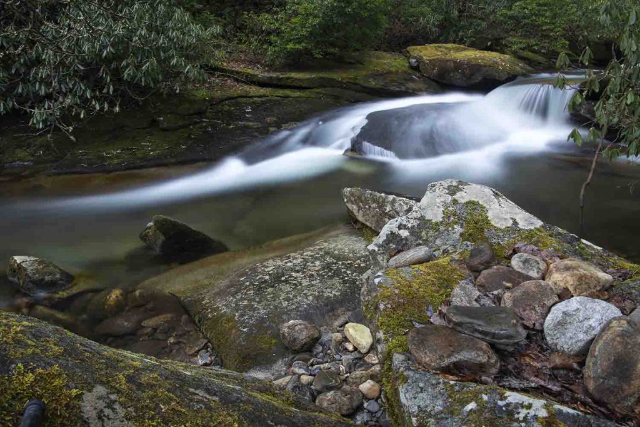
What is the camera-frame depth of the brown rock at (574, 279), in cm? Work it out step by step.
Opposite edges: (544, 279), (613, 278)
Actual span parallel to the image plane ≈ 34.7 cm
Span in pixels = √((613 − 544)² + (279 − 278)²) = 69 px
Focal length ≈ 480 px
Distance = focal length × actual span / span in pixels = 480 × 34.7 / 69 = 241.4 cm
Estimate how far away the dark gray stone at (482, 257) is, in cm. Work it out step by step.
Opposite edges: (466, 265), (493, 250)
Actual span parallel to the image plane ≈ 18.0 cm
Span in pixels = √((493 − 466)² + (265 − 250)²) = 31 px
Distance = focal length × actual span / span in pixels = 480 × 18.0 / 31 = 278.7 cm
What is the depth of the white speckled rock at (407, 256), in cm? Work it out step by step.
Opposite edges: (387, 263), (432, 251)
Actual span parallel to the image plane ≈ 29.3 cm
Span in pixels = √((432 − 387)² + (263 − 251)²) = 47 px
Distance = focal length × actual span / span in pixels = 480 × 29.3 / 47 = 299.2 cm
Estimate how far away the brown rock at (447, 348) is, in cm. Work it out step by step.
Opposite edges: (407, 341), (499, 361)
Actual span parallel to the image plane ≈ 40.2 cm
Span in pixels = √((499 − 407)² + (361 − 341)²) = 94 px
Distance = focal length × actual span / span in pixels = 480 × 40.2 / 94 = 205.3 cm
